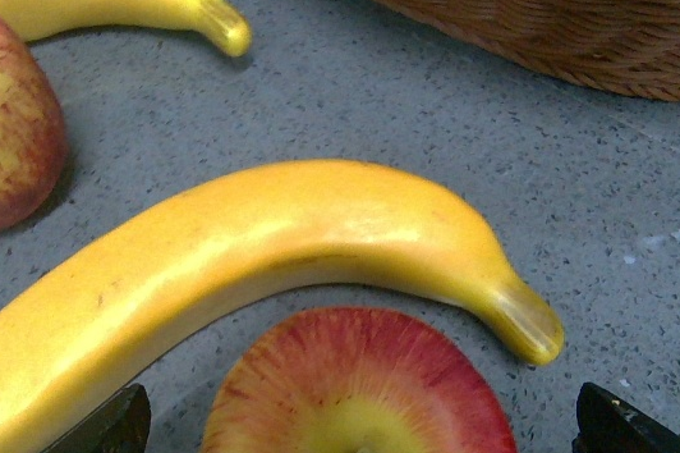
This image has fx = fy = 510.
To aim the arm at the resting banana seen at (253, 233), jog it 2.4 cm left and 1.0 cm up.
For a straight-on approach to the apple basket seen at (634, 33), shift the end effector 10.6 cm right and 5.7 cm up.
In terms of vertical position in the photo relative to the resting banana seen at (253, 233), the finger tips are further down.
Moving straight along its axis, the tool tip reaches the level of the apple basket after 12.1 cm.
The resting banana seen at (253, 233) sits 14.4 cm from the camera.
